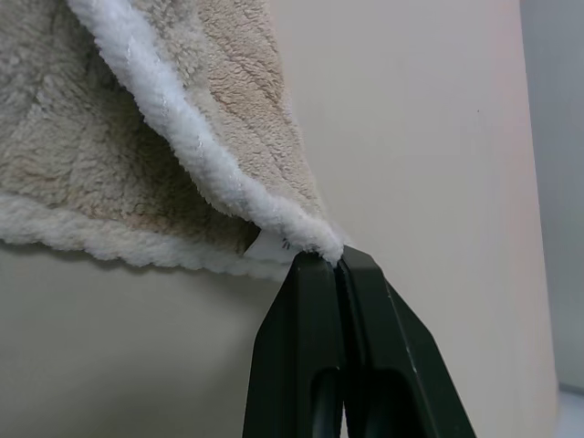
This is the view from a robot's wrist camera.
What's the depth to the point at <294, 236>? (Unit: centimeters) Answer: I'd estimate 8 centimeters.
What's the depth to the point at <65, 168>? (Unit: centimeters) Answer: It's about 7 centimeters away.
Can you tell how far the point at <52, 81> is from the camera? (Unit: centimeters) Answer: It's about 7 centimeters away.
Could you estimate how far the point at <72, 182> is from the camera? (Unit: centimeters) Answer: It's roughly 7 centimeters from the lens.
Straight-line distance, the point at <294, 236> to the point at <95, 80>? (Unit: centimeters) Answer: Just about 5 centimeters.
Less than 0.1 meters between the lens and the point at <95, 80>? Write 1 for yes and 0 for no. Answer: 1
